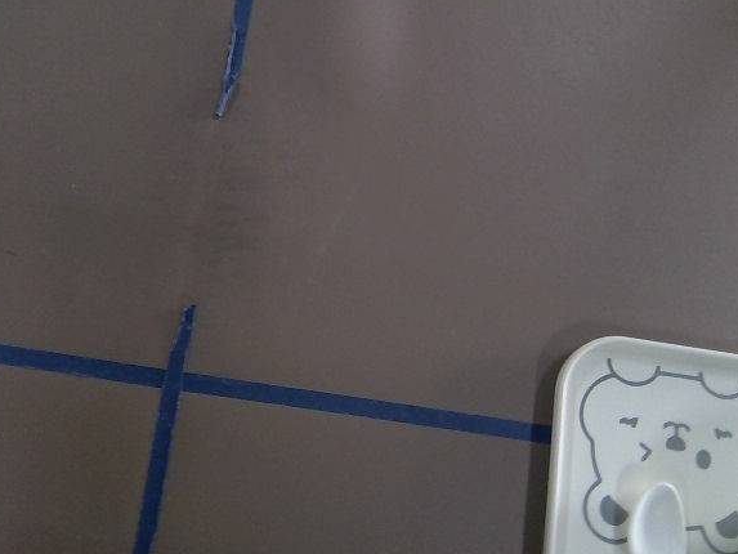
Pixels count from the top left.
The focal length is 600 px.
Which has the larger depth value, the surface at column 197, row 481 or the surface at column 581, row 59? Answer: Seen from the camera, of the surface at column 197, row 481 and the surface at column 581, row 59 the further one is the surface at column 581, row 59.
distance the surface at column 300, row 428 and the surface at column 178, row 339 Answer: The distance separating the surface at column 300, row 428 and the surface at column 178, row 339 is roughly 3.2 inches.
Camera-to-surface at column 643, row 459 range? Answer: The photo places the surface at column 643, row 459 at a depth of 13.2 inches.
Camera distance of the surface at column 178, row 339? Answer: The distance from the camera to the surface at column 178, row 339 is 12.4 inches.
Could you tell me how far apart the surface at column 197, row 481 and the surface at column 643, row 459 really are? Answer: Going straight from the surface at column 197, row 481 to the surface at column 643, row 459 covers 9.5 inches.
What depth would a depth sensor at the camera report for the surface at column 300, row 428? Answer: From where the picture was taken, the surface at column 300, row 428 is about 12.4 inches away.
